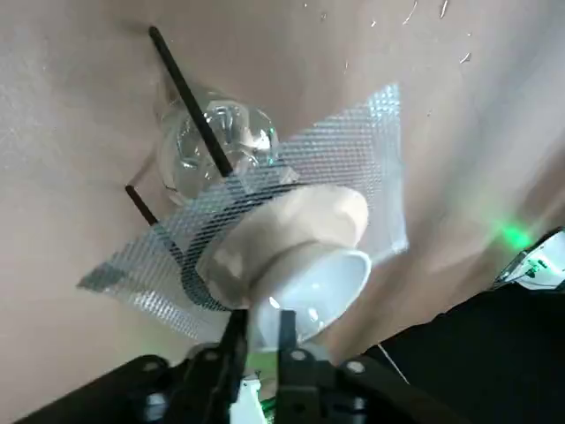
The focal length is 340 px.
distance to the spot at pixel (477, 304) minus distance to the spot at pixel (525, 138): 57.0 cm
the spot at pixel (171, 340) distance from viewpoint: 40.8 cm
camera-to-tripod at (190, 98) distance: 16.2 cm
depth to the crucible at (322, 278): 14.7 cm
